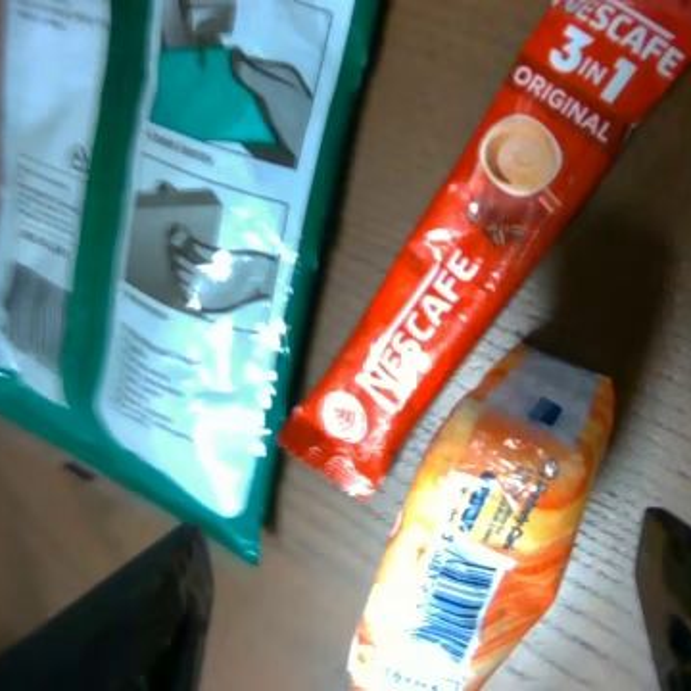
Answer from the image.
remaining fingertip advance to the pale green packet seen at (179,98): 4.2 inches
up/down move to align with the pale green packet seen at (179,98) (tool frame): up by 2.4 inches
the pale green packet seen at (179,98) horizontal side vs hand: left
